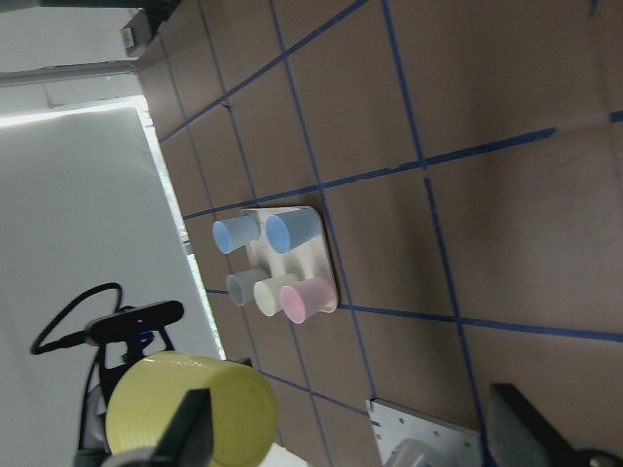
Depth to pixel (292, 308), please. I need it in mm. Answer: about 889 mm
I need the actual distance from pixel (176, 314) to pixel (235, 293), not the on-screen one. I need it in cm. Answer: about 65.3 cm
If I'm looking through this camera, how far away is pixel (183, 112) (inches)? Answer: about 46.4 in
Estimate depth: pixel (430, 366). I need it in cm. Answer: about 74.3 cm
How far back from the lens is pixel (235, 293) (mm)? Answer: about 1064 mm
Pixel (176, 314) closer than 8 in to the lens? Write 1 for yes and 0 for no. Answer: 0
